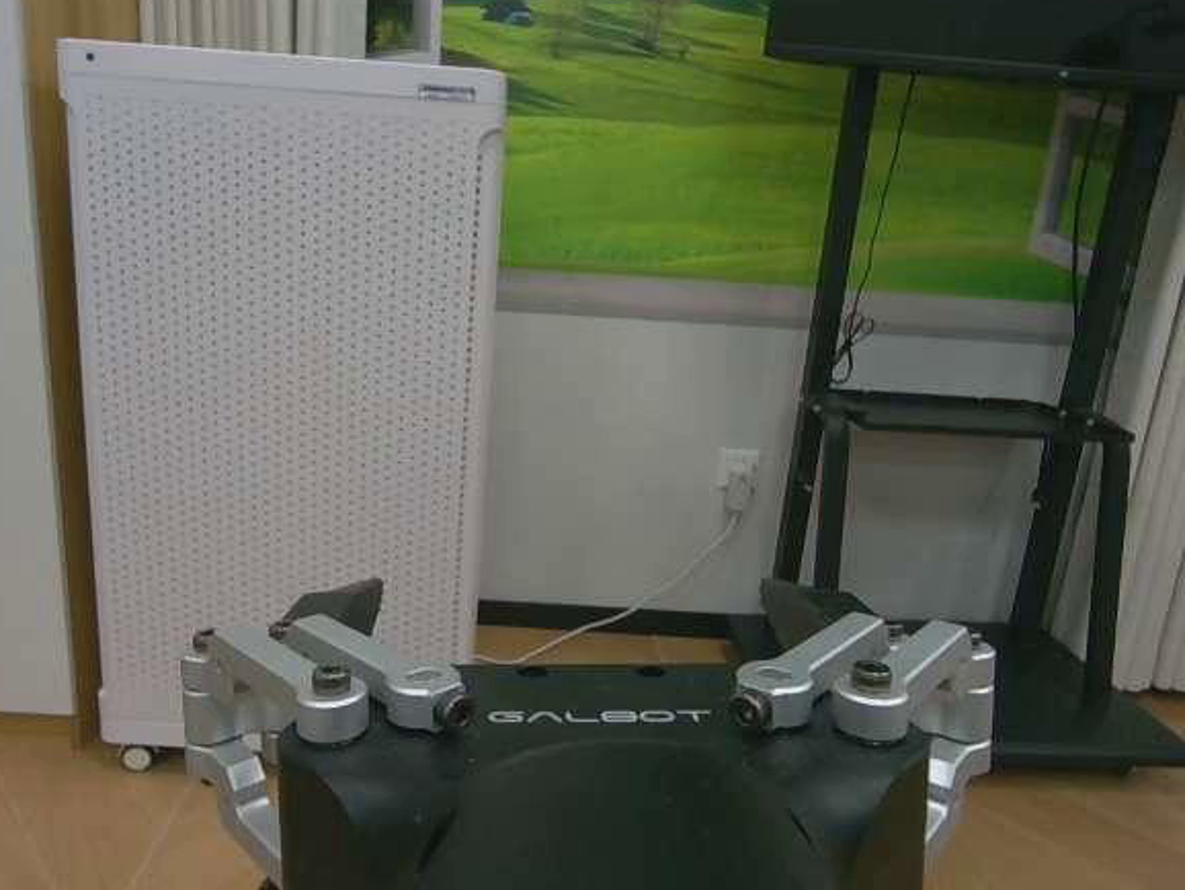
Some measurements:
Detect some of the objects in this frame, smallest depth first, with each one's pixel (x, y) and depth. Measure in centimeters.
white perforated panel heater: [285, 267]; 105.8 cm
black TV stand: [1054, 710]; 144.5 cm
white power plug: [737, 468]; 167.6 cm
white wall socket: [730, 460]; 167.9 cm

